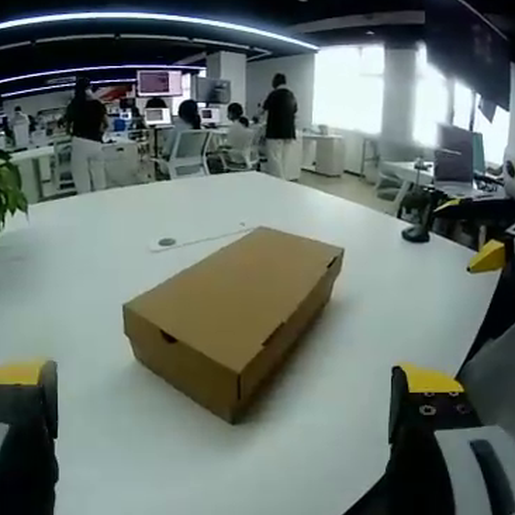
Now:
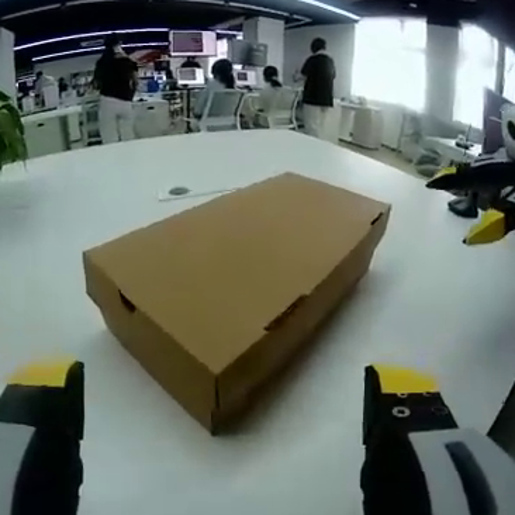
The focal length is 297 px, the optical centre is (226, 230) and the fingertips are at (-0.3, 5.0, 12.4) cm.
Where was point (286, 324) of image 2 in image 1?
[273, 341]
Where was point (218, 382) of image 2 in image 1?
[240, 379]
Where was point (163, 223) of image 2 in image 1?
[175, 279]
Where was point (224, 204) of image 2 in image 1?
[217, 261]
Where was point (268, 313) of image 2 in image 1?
[261, 335]
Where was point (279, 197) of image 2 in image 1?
[259, 250]
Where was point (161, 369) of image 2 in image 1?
[190, 382]
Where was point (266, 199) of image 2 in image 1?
[249, 253]
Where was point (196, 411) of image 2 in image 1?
[217, 408]
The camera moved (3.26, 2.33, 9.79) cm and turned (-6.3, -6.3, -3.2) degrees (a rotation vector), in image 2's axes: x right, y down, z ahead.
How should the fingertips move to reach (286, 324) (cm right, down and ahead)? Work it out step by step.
In image 1: (273, 341)
Lens distortion: too large to triangulate
Depth by eye ≈ 17.3 cm
Right of the camera ≈ 3.7 cm
Down from the camera ≈ 5.7 cm
From the fingertips = (right, down, depth) − fingertips = (3.7, 5.7, 17.3) − (-0.3, 5.0, 12.4) = (4.0, 0.7, 4.9) cm
Between the fingers? no
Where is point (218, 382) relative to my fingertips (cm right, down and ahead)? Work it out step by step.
In image 1: (240, 379)
Lens distortion: significant, but it mostly cancels in the depth
Corrected for the turn = (240, 379) rotated by (6.3, 6.3, 3.2) degrees = (264, 343)
Shift in x = 264 − 218 = 46 px
Pixels from centre = 264 − 226 = 38 px
Depth = (focal length × move right − pixels from centre × move ahead) ÷ shift = (297 × 3.26 − 38 × 9.79) ÷ 46 = (968.22 − 372.02) ÷ 46 = 596.2 ÷ 46 = 13.0 cm
Right of the camera ≈ -0.4 cm
Down from the camera ≈ 7.3 cm
From the fingertips = (right, down, depth) − fingertips = (-0.4, 7.3, 13.0) − (-0.3, 5.0, 12.4) = (-0.1, 2.3, 0.6) cm
Between the fingers? no
